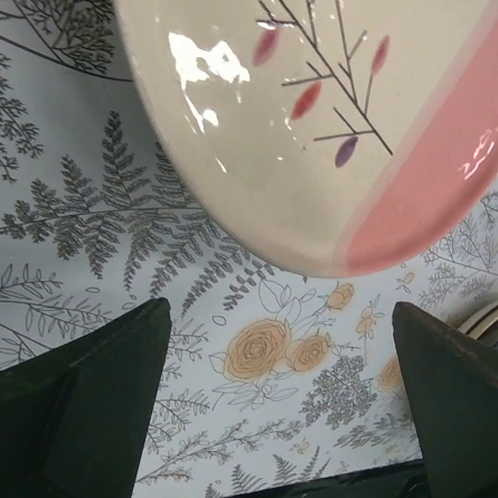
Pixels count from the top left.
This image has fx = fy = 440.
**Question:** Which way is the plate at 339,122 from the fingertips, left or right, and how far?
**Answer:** 2.0 centimetres right

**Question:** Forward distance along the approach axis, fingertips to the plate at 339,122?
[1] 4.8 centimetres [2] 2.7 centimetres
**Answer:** [1]

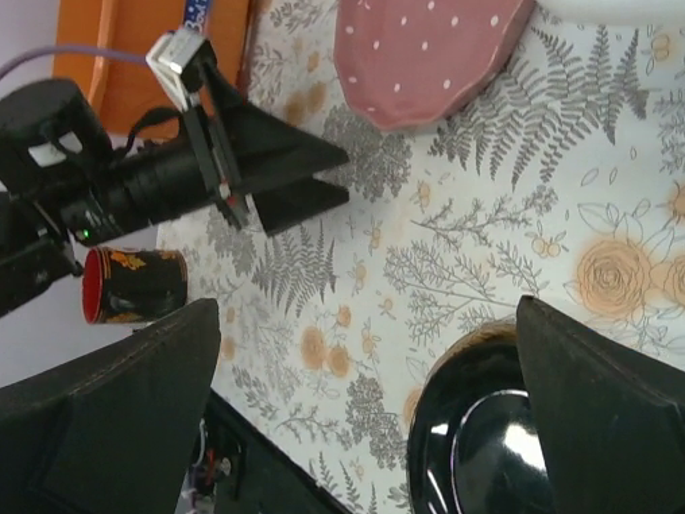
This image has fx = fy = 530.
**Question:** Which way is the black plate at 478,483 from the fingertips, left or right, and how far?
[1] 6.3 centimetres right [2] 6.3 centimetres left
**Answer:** [1]

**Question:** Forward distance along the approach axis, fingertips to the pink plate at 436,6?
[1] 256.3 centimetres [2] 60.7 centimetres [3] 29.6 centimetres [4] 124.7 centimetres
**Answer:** [3]

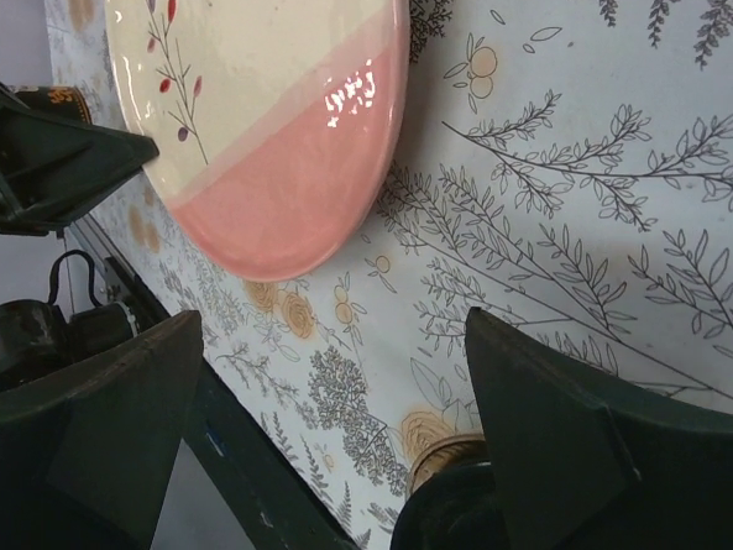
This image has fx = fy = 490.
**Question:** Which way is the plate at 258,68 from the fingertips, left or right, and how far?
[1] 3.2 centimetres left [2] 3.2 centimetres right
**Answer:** [1]

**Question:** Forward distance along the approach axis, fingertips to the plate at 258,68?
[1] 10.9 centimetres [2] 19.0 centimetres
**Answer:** [1]

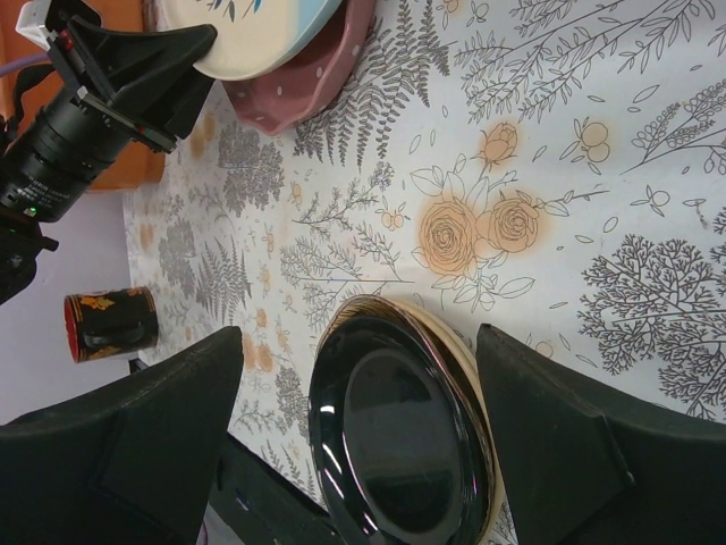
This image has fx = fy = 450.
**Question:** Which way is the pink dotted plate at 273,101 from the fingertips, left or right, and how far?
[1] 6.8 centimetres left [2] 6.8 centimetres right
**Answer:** [1]

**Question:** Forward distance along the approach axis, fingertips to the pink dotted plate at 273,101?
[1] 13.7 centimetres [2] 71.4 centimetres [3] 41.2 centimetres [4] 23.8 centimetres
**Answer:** [4]

